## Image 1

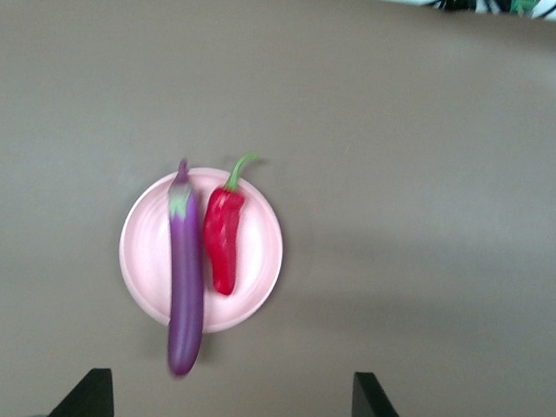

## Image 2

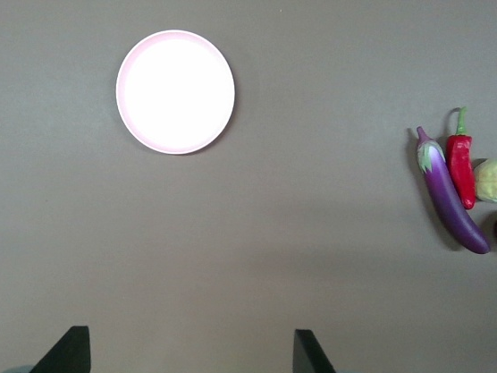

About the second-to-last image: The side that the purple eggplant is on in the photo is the left.
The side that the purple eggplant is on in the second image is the right.
